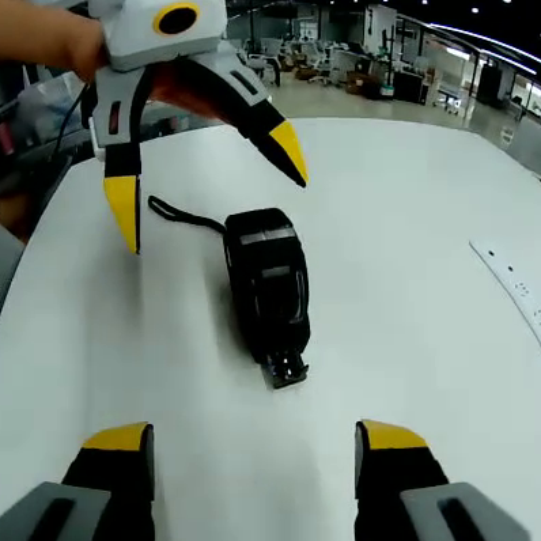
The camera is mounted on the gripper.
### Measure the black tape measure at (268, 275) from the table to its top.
8.4 centimeters

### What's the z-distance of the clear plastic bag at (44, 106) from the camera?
64.0 centimeters

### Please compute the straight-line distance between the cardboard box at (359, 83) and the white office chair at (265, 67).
145.0 centimeters

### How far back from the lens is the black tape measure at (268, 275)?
16.1 centimeters

